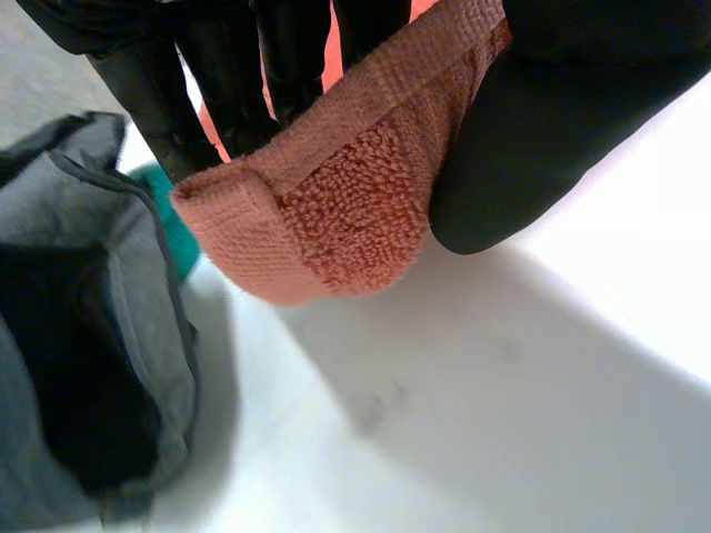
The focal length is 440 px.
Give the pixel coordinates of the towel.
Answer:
[334,212]

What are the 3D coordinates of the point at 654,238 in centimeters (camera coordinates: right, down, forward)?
(10.8, -1.2, 15.7)

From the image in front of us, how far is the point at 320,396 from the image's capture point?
0.196 m

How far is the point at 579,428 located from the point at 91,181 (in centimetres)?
19.8

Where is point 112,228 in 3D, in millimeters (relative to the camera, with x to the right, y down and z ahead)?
(-104, -18, 184)

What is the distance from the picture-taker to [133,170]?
1.320 feet

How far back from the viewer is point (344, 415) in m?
0.187

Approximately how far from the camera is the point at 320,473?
183 millimetres

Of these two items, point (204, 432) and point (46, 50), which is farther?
point (46, 50)

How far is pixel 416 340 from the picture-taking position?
185 mm

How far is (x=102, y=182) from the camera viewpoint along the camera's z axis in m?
0.167

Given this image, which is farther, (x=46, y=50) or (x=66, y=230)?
(x=46, y=50)

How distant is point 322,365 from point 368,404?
0.029 m

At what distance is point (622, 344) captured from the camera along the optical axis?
151 millimetres

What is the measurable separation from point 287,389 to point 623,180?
16.8 cm

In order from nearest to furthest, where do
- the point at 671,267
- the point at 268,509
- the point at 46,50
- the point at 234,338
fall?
the point at 671,267 → the point at 268,509 → the point at 234,338 → the point at 46,50

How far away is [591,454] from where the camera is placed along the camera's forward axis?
0.144 metres

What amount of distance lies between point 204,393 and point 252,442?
4.2 centimetres

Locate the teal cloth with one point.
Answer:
(179,222)
